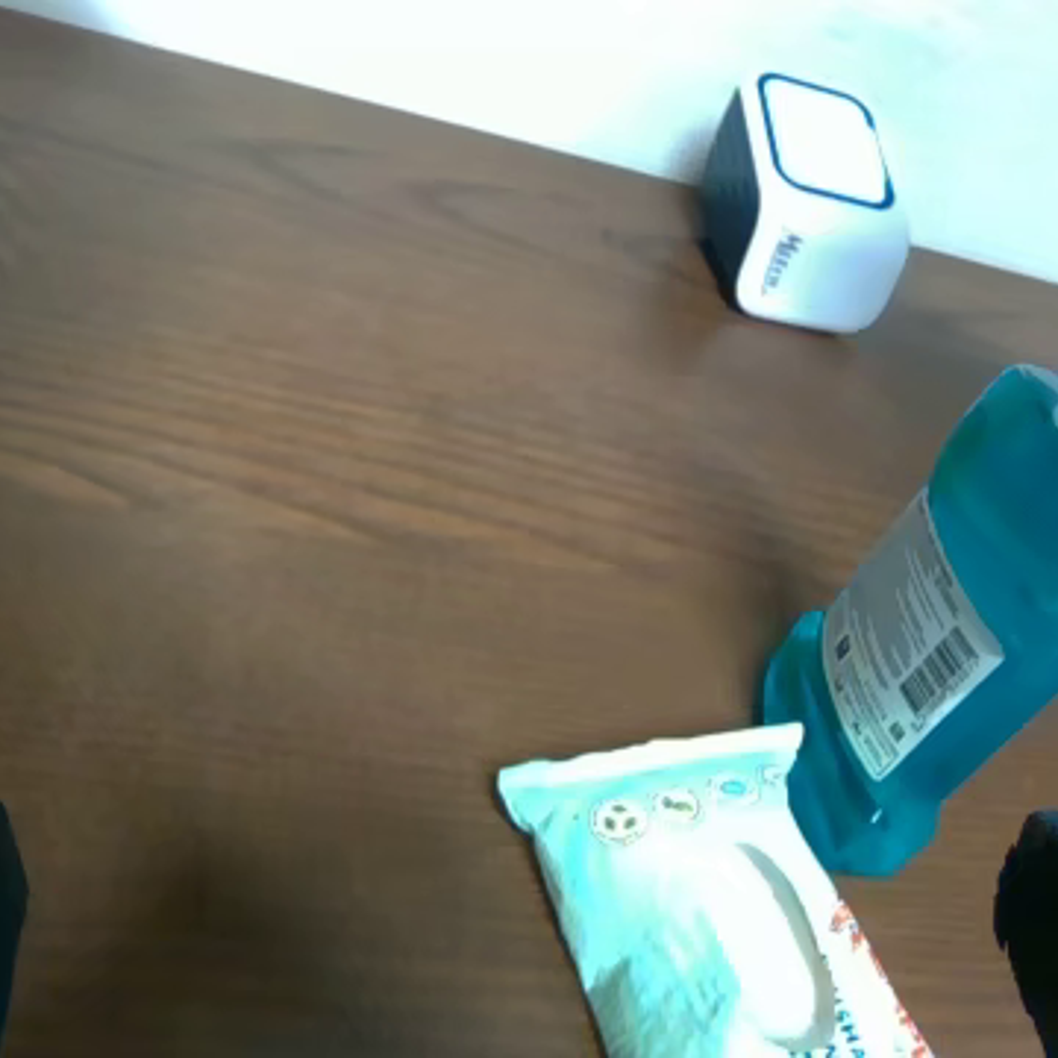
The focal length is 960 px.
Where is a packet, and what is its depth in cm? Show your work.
Position in the image: (727, 968)
Opposite edges: (577, 967), (821, 871)
Apparent span = √((821 − 577)² + (967 − 871)²) = 262 px
Actual span ≈ 6.1 cm
Depth = focal length × actual span / apparent span = 960 × 6.1 / 262 = 22.4 cm
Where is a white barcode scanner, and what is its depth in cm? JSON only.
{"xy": [806, 224], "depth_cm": 45.8}
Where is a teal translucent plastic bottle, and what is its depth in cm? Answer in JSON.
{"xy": [1035, 556], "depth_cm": 21.0}
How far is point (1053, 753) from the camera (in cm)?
33.2
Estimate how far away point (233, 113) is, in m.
0.480
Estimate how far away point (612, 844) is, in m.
0.228
